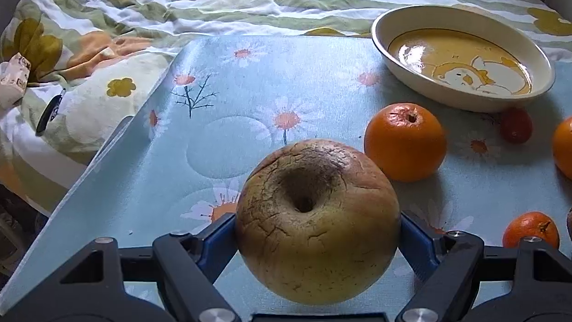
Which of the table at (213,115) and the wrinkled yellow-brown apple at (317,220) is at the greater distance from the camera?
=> the table
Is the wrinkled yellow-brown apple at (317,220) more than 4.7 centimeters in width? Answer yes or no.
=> yes
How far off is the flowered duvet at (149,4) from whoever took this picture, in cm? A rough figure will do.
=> ~96 centimeters
